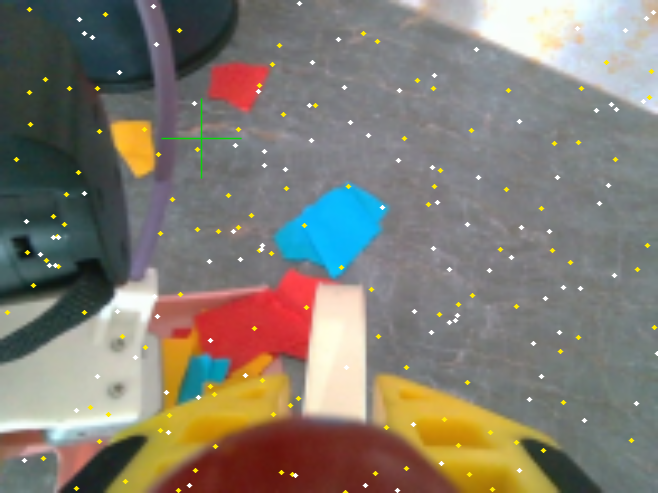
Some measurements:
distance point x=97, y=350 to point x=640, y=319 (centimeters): 37.3
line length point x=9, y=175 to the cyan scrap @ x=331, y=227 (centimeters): 26.1
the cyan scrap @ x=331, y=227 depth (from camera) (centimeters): 33.0
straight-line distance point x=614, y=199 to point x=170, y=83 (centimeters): 38.7
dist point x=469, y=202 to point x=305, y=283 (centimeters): 16.2
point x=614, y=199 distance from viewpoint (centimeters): 36.6
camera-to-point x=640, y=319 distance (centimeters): 31.6
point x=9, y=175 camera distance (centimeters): 7.6
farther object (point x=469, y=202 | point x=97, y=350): point x=469, y=202
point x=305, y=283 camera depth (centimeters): 30.6
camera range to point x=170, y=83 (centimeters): 14.8
